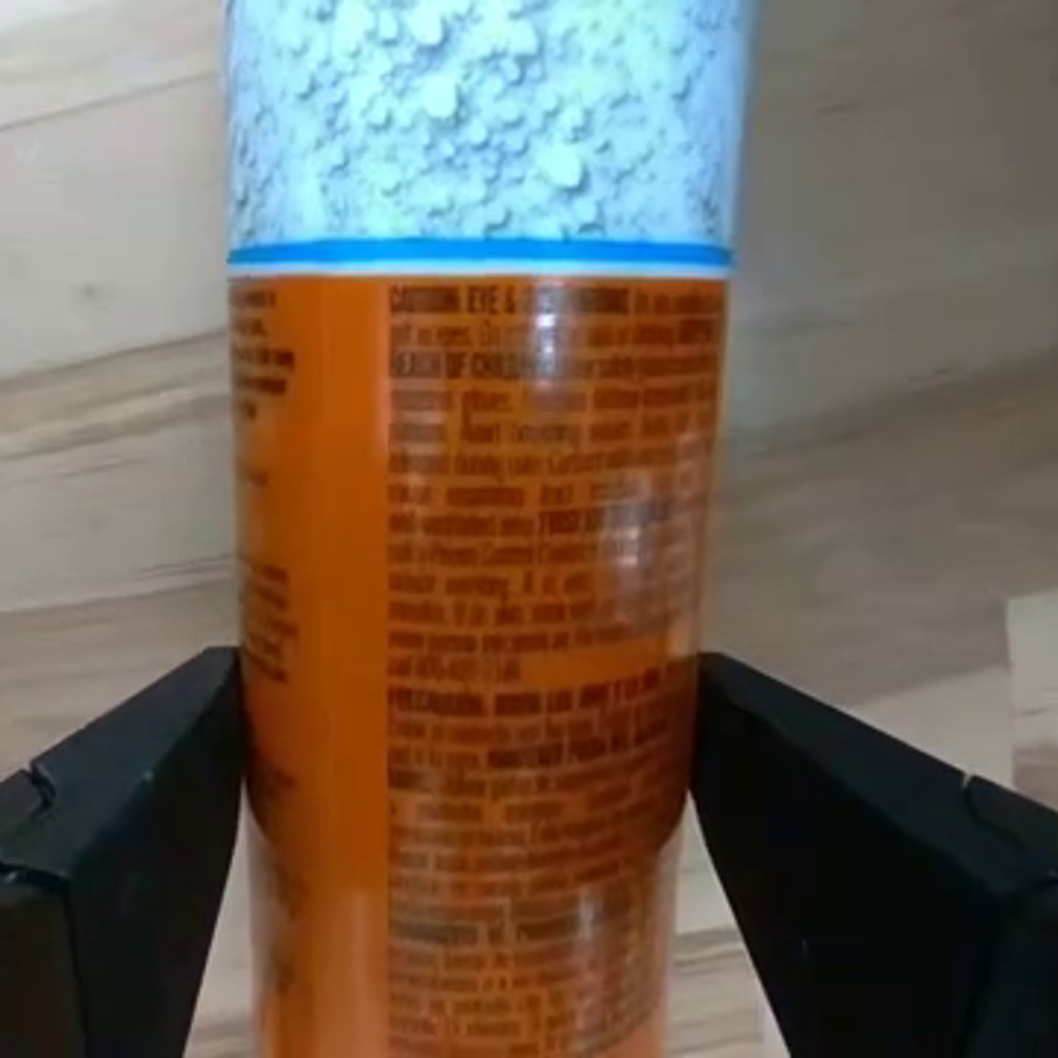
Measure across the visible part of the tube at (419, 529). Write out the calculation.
Real size ≈ 4.4 cm
Opposite edges: (239, 529), (706, 529)
Size in the image = 706 - 239 = 467 px
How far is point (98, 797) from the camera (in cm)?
6.9
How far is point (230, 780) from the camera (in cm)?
9.4
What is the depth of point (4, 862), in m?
0.06
